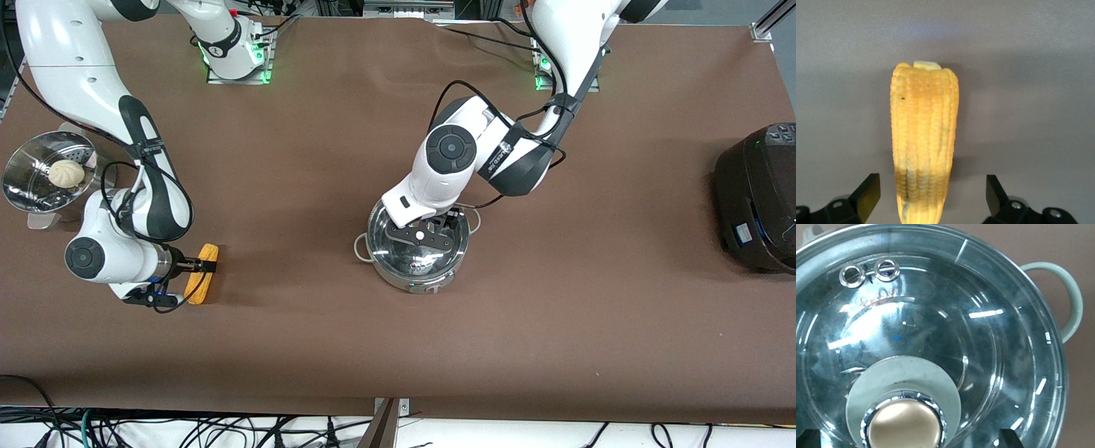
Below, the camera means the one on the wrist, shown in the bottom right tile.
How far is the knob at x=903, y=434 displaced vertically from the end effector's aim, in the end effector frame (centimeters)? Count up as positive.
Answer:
0.3
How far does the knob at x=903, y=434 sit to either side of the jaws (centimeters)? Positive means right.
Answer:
-0.3
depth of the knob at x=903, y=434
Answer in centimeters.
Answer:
15.9
